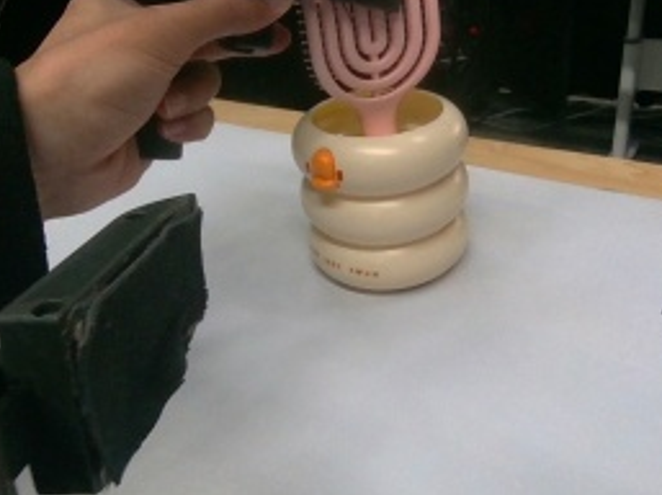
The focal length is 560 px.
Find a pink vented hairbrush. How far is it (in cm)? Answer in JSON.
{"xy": [372, 45], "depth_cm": 29.4}
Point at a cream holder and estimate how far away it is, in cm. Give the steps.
Location: (387, 181)
Edges: (302, 200), (466, 184)
Apparent size = √((466 − 302)² + (200 − 184)²) = 165 px
Physical size ≈ 9.5 cm
Depth = focal length × physical size ÷ apparent size = 560 × 9.5 ÷ 165 = 32.2 cm
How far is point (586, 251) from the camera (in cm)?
35.3
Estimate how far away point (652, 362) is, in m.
0.270
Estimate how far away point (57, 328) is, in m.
0.065
